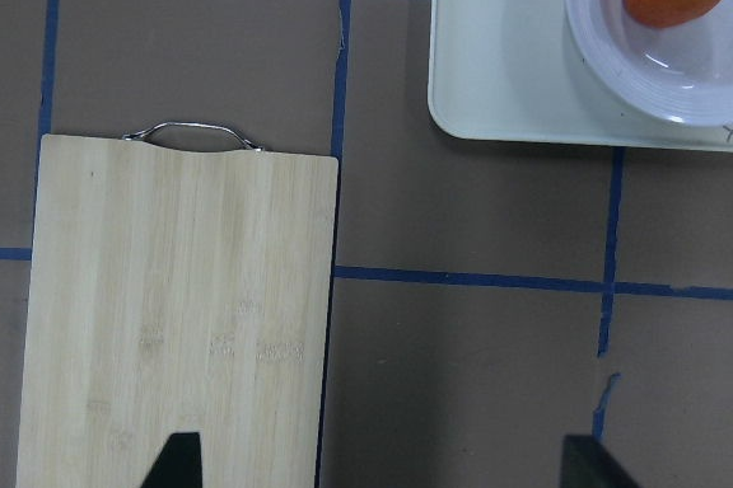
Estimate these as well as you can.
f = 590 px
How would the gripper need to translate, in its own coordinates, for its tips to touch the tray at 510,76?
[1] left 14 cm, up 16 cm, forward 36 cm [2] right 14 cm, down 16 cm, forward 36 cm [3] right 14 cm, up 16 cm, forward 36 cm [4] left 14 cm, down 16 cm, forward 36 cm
[3]
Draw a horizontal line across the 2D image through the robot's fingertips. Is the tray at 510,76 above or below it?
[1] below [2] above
[2]
